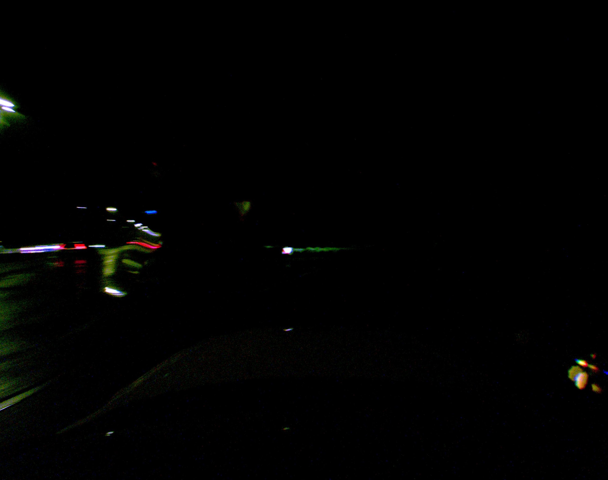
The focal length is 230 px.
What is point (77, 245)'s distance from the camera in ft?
67.6

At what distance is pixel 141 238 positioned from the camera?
3917cm

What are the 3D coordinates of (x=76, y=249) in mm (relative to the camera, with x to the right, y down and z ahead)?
(-20838, 997, 20487)

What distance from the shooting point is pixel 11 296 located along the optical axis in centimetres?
652

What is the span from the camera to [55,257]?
775 inches

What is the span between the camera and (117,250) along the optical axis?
5.51m

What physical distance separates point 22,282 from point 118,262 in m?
7.00

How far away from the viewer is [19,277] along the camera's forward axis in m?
9.79

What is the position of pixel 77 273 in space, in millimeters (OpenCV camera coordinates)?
(-11149, 1655, 10979)

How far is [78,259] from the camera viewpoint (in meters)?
20.5

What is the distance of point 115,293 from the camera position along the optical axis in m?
6.44

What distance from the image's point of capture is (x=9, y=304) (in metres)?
5.53

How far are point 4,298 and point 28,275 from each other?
5705 mm

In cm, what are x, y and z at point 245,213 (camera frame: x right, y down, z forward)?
(-254, -99, 912)

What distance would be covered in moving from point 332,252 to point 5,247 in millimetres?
30845
